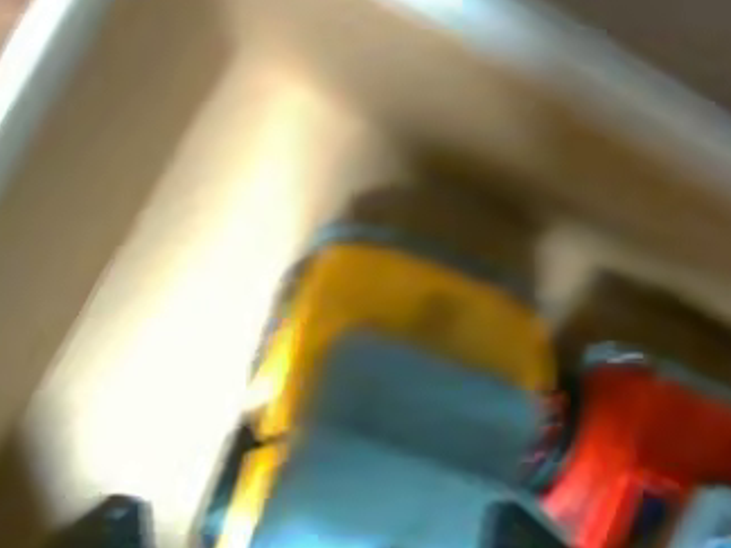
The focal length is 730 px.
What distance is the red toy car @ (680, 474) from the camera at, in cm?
14.6 centimetres.
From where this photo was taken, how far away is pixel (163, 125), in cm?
16.9 centimetres.
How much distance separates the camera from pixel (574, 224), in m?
0.182 metres.
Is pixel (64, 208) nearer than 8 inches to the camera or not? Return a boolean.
True
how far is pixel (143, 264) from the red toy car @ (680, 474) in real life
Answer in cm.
13.4 centimetres.
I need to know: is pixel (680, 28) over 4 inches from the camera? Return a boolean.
True
